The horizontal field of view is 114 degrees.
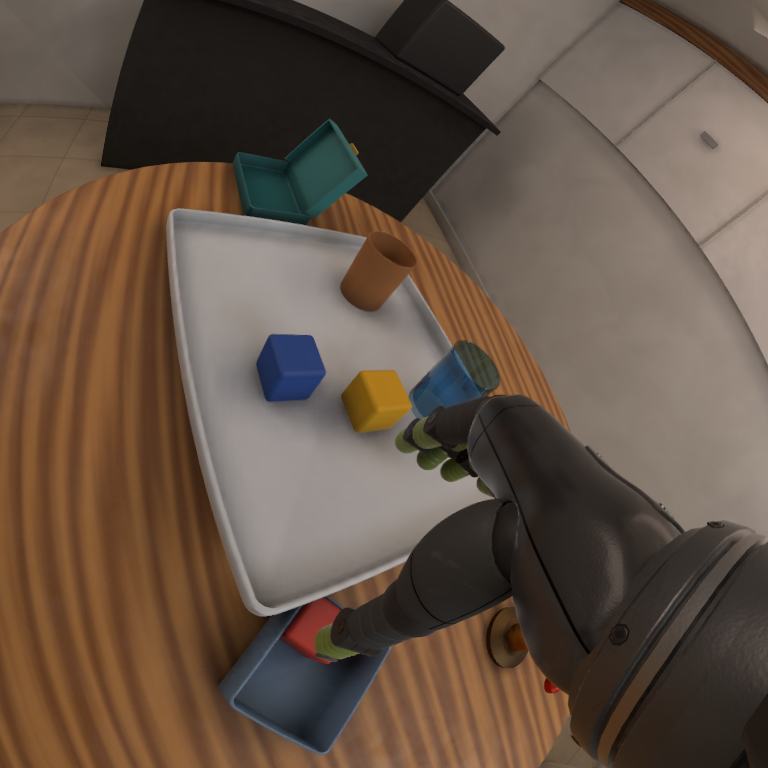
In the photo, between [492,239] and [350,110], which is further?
[492,239]

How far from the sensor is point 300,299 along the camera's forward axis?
0.480 meters

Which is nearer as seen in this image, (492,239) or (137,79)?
(137,79)

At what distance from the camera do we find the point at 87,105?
1258 mm

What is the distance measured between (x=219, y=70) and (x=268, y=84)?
217 mm

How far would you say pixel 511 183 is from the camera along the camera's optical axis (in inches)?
87.63

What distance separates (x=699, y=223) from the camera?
131.8 cm

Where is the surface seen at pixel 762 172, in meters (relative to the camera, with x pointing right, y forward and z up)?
(1.790, 0.991, 1.000)

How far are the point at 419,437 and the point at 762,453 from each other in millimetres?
1966

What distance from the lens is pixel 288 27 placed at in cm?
97.9

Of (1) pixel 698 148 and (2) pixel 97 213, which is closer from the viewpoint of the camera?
(2) pixel 97 213

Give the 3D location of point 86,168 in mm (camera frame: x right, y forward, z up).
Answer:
(-1294, 1144, 937)

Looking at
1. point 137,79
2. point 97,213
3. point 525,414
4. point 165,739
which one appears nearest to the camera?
point 525,414

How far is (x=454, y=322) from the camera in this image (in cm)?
70.8

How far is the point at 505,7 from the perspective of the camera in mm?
1406

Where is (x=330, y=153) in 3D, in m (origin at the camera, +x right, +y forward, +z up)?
(-0.090, 0.570, 0.389)

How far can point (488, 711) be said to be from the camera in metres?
0.358

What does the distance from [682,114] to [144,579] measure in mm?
2590

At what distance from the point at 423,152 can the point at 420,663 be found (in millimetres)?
2073

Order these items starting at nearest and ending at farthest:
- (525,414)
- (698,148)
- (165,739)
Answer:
1. (525,414)
2. (165,739)
3. (698,148)

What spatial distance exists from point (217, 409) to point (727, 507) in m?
2.080

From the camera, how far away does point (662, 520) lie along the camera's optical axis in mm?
65

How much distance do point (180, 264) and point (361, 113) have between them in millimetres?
1517
